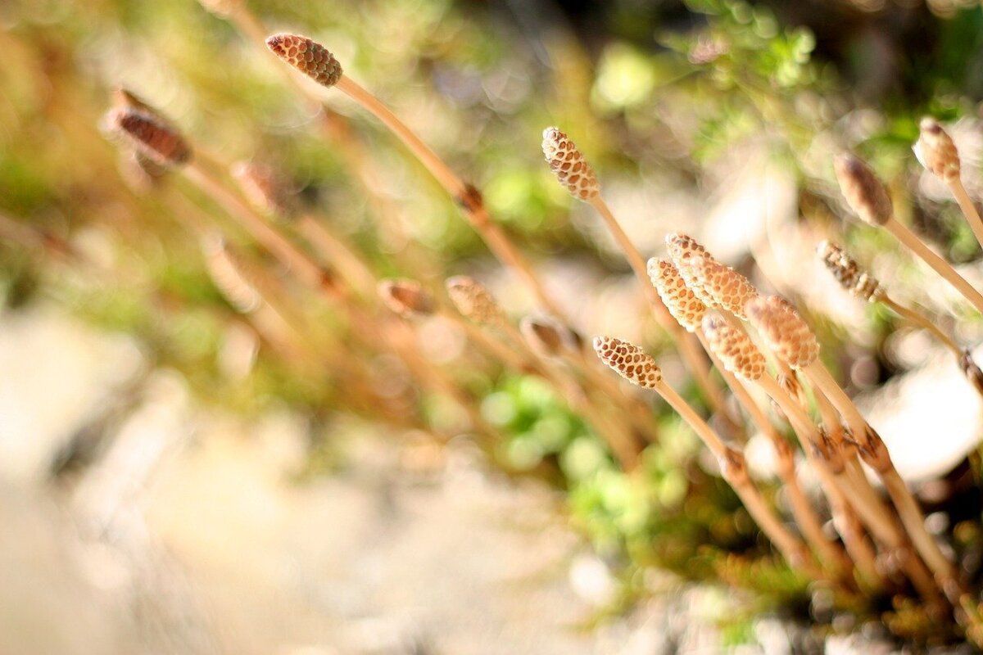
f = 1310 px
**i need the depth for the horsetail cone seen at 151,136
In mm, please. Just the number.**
308

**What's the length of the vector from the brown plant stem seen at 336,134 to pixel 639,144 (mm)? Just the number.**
165

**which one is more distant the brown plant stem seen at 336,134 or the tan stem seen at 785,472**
brown plant stem

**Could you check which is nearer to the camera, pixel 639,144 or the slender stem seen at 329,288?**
slender stem seen at 329,288

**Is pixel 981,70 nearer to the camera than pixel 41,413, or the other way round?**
pixel 981,70

